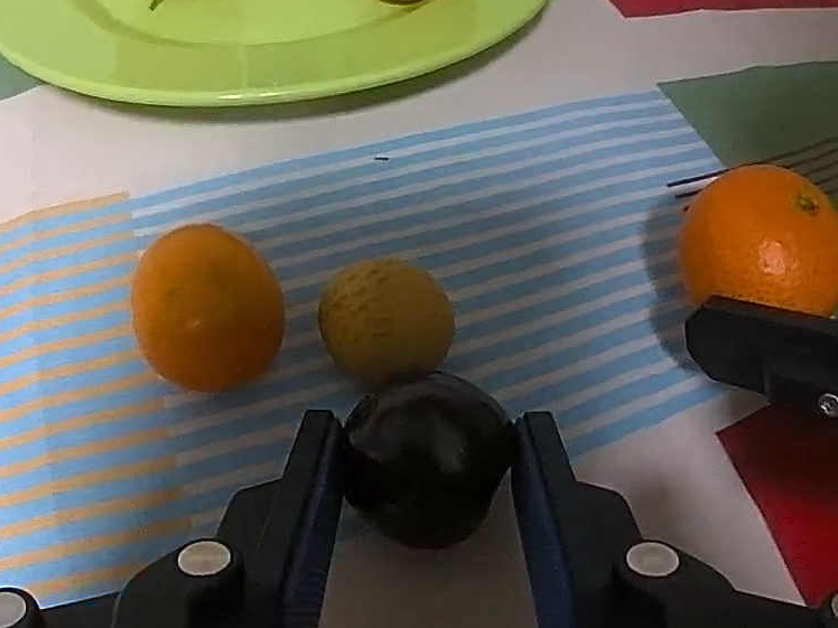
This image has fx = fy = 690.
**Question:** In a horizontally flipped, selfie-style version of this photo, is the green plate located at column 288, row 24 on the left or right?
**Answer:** right

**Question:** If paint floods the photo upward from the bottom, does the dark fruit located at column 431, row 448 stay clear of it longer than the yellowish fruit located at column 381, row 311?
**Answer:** no

